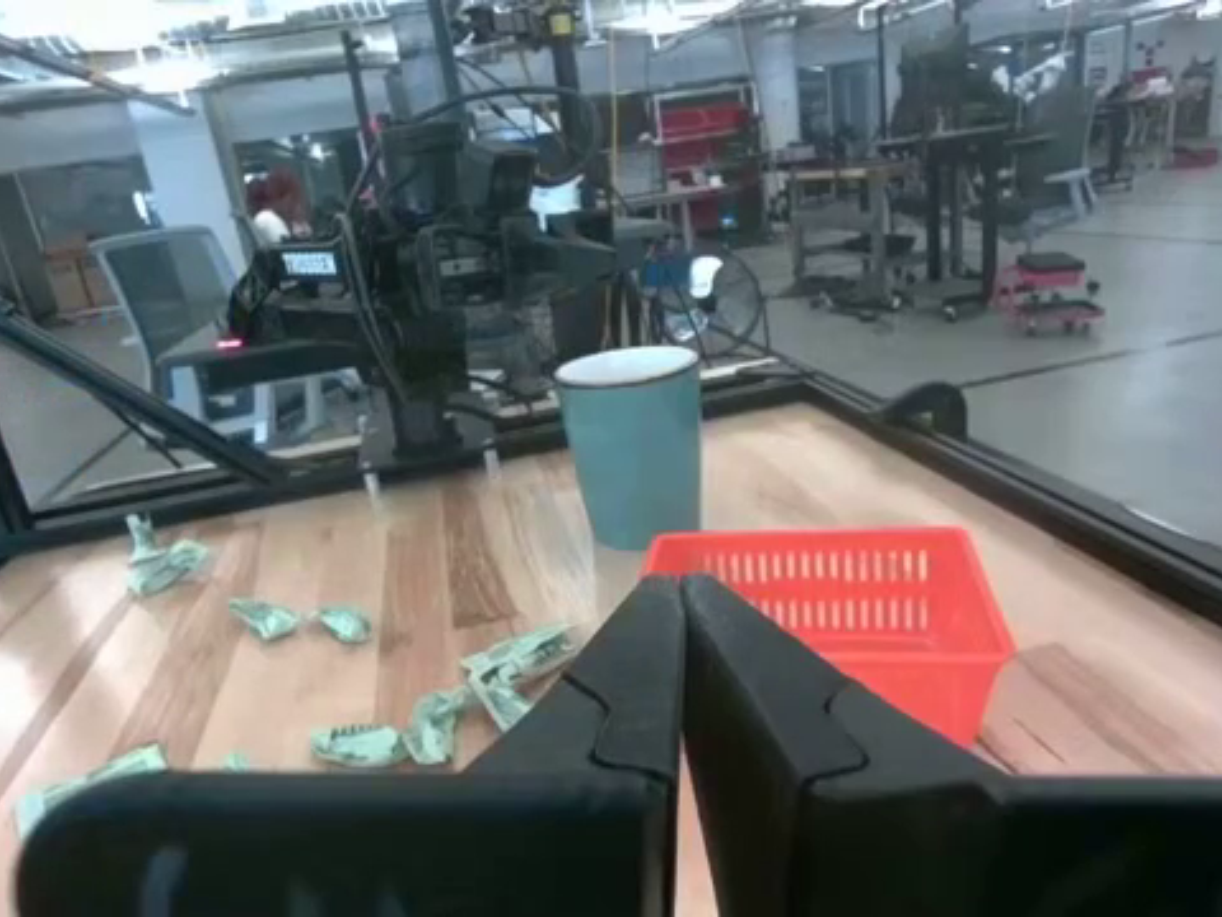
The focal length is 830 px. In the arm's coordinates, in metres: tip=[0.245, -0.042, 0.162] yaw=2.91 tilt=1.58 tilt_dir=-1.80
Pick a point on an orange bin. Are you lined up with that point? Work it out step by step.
Orange bin: at (877, 594)
Going straight down, the gripper lands: below the picture
Gap right in the picture ~ 0.108 m
Gap up in the picture ~ 0.255 m
Picture right, in the arm's axes = (cos(yaw), sin(yaw)) = (cos(2.91), sin(2.91)) = (-0.973, 0.230)
Picture up, in the arm's axes = (-sin(yaw), cos(yaw)) = (-0.230, -0.973)
Move = gap right * picture right + gap up * picture up = 0.108 * (-0.973, 0.230) + 0.255 * (-0.230, -0.973) = (-0.164, -0.223) m
New position = tip + move = (0.245, -0.042) + (-0.164, -0.223) = (0.081, -0.265) m
Distance to move = sqrt((-0.164)**2 + (-0.223)**2) = 0.277 m
Lined up (within 0.02 m)? 0.277 >= 0.02, so no
